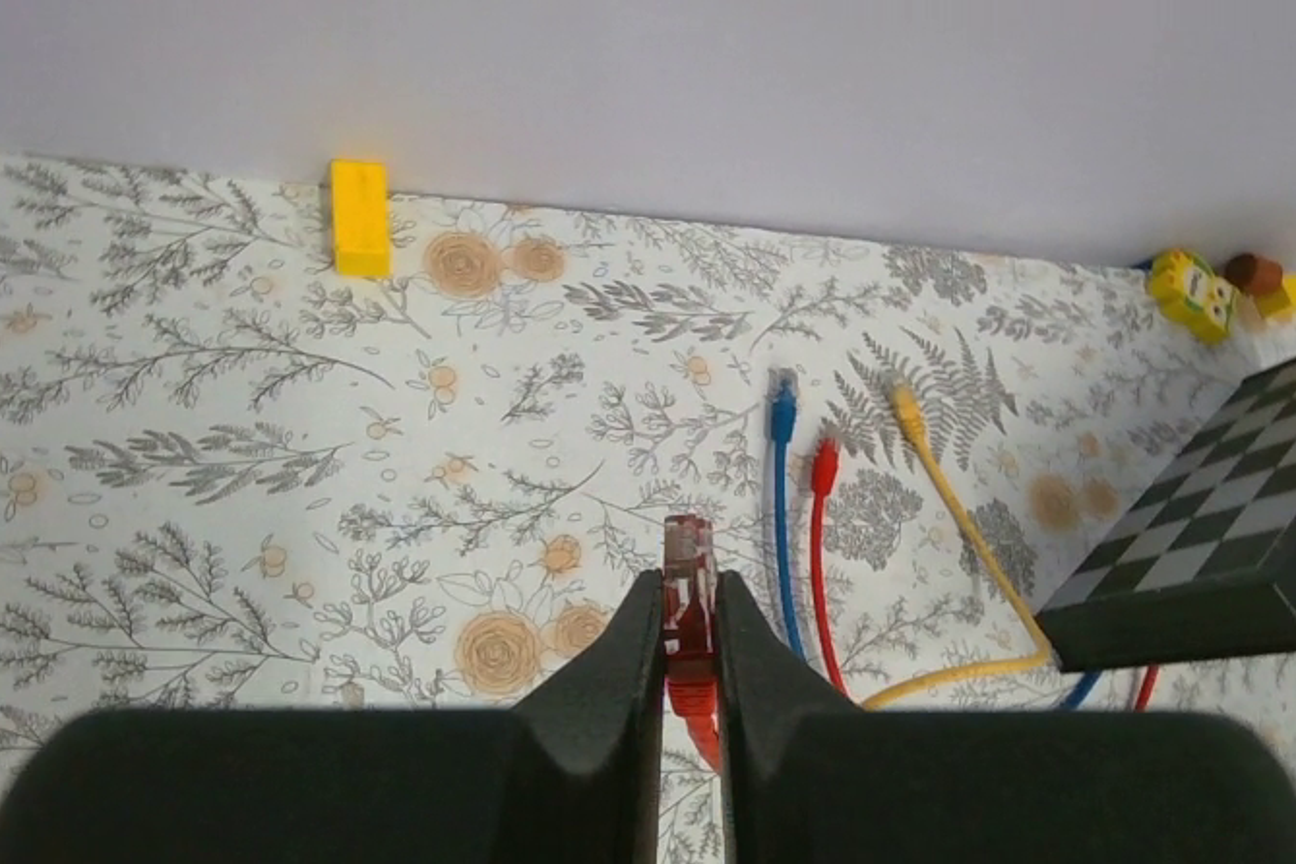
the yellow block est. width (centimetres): 2.8
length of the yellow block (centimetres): 5.7
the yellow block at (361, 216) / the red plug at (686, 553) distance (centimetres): 34.2
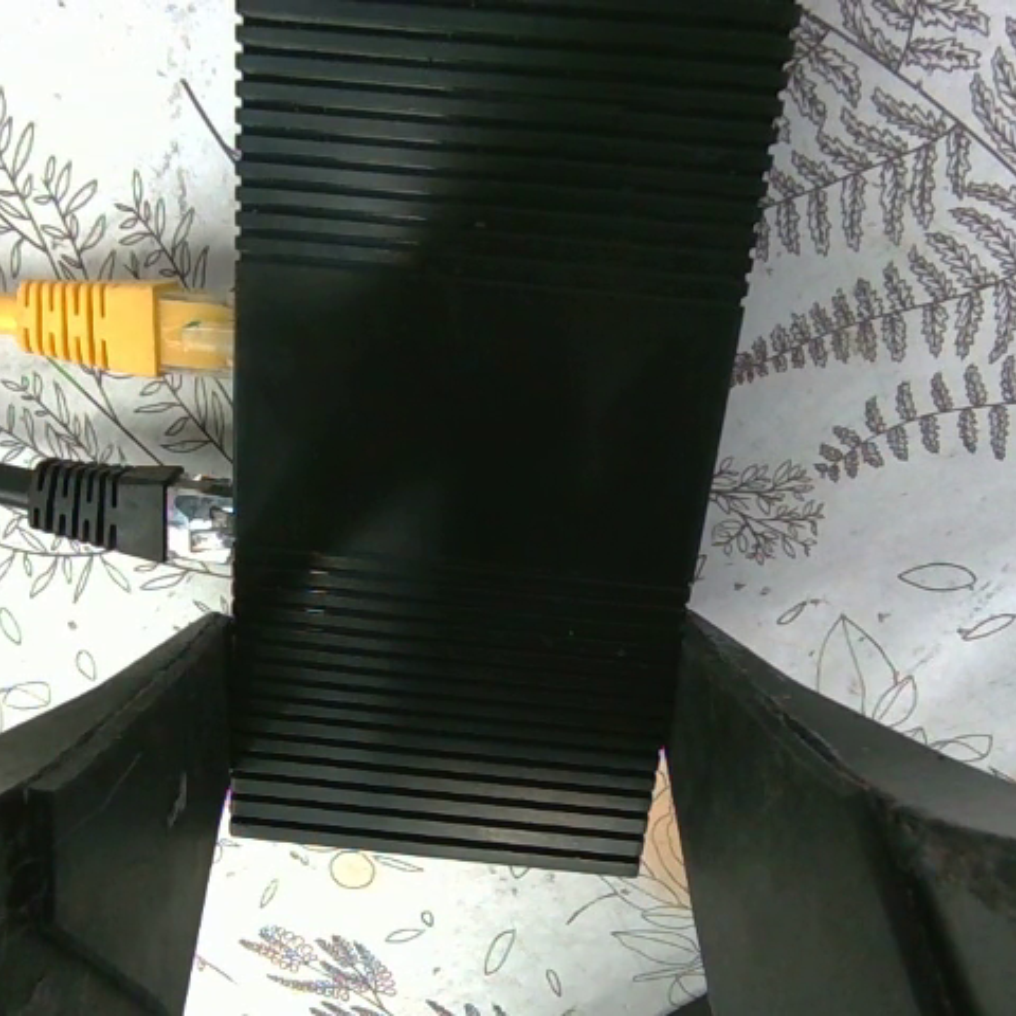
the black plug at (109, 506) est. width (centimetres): 1.3
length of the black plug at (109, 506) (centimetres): 2.2
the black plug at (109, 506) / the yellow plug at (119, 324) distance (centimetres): 2.7
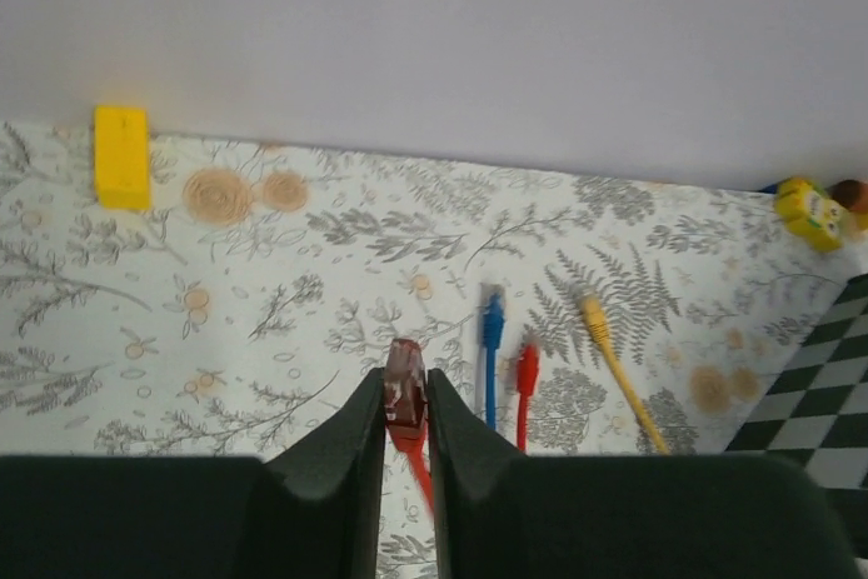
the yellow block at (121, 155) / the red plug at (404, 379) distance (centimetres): 24.0
